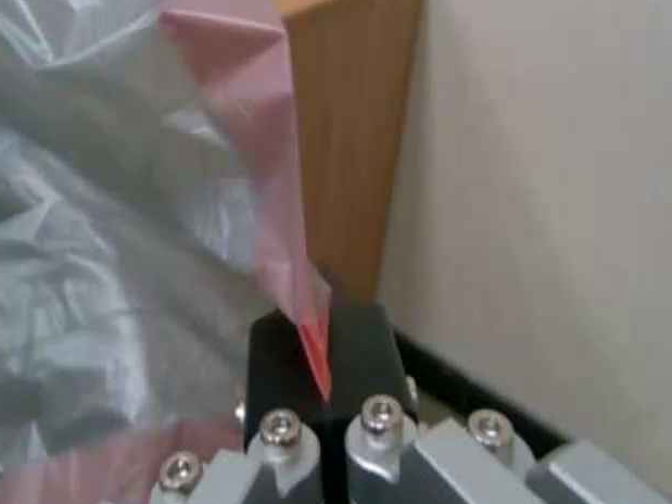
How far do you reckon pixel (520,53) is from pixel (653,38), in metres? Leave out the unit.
0.121
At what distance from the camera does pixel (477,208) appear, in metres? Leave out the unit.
0.678
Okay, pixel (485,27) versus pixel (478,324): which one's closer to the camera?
pixel (485,27)
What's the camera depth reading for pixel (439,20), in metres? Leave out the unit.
0.624
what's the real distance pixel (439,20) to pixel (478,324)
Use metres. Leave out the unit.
0.304
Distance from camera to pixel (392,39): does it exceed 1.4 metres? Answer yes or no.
no
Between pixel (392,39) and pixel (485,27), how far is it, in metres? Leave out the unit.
0.107
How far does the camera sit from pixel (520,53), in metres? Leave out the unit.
0.593
